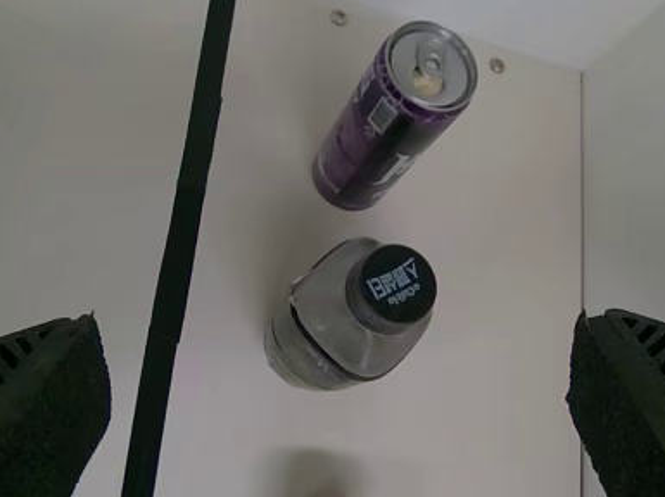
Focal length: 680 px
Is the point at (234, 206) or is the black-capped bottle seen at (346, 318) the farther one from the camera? The point at (234, 206), it's more distant.
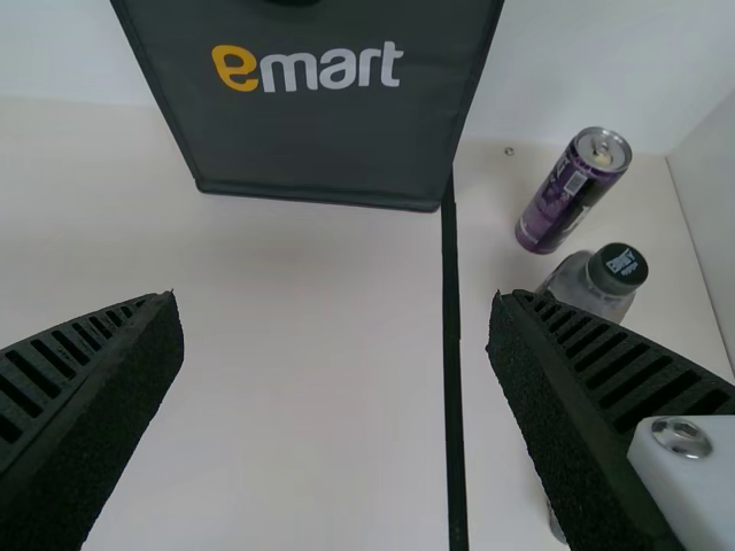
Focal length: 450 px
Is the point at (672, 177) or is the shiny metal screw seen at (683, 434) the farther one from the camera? The point at (672, 177), it's more distant.
